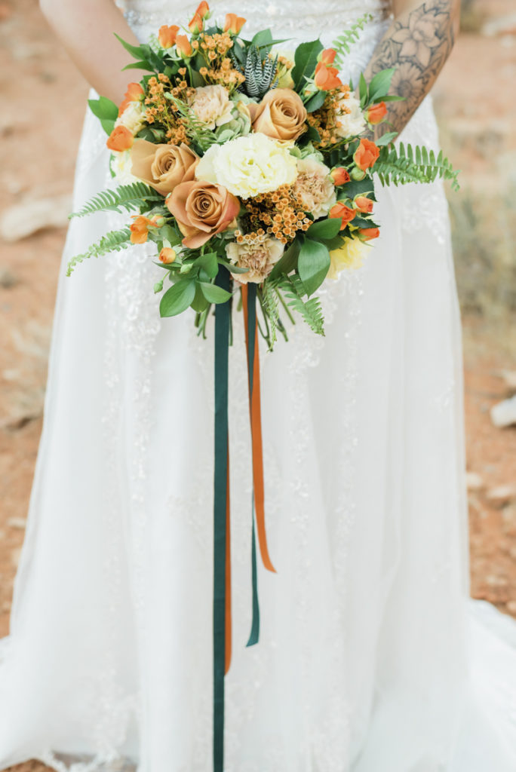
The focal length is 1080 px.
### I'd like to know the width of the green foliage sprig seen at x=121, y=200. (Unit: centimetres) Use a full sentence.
The real-world width of the green foliage sprig seen at x=121, y=200 is close to 3 centimeters.

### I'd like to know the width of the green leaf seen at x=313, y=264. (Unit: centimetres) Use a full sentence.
The real-world width of the green leaf seen at x=313, y=264 is close to 4 centimeters.

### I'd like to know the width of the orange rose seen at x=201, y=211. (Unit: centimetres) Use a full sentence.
The real-world width of the orange rose seen at x=201, y=211 is close to 8 centimeters.

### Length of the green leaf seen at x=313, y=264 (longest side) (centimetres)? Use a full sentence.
In the real world, the longest dimension of the green leaf seen at x=313, y=264 is about 6 centimeters.

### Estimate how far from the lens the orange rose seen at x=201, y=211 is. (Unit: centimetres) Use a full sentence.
Looking through the camera, the orange rose seen at x=201, y=211 is about 123 centimeters away.

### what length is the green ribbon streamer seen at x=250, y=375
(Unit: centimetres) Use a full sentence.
Measured end to end, the green ribbon streamer seen at x=250, y=375 is approximately 45 centimeters.

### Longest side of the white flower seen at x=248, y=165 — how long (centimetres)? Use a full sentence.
Measured end to end, the white flower seen at x=248, y=165 is approximately 11 centimeters.

